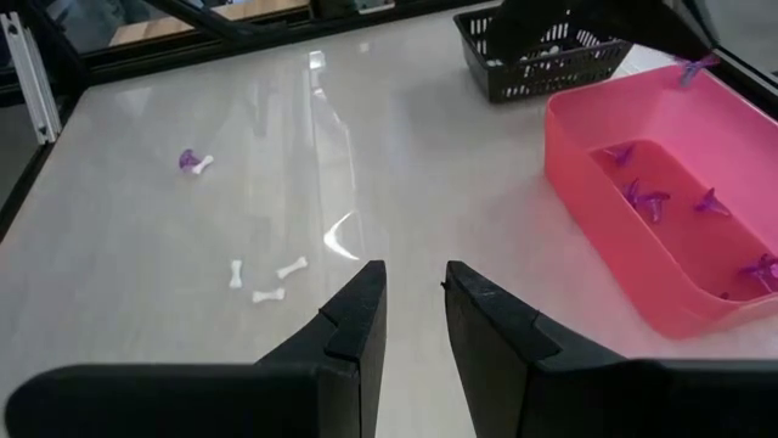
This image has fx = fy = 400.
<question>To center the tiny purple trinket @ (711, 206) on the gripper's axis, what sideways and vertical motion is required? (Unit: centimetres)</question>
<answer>right: 23.2 centimetres / down: 3.8 centimetres</answer>
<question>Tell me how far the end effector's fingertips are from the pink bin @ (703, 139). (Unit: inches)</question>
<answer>roughly 12.3 inches</answer>
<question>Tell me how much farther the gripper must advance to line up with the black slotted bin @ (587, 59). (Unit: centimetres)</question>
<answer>roughly 30.7 centimetres</answer>
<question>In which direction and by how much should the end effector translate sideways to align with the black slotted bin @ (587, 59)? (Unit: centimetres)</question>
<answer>right: 18.0 centimetres</answer>
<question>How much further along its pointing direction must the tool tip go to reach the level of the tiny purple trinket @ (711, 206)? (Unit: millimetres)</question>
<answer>roughly 182 millimetres</answer>
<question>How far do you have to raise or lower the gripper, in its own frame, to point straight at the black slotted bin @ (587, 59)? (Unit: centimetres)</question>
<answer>up: 6.6 centimetres</answer>
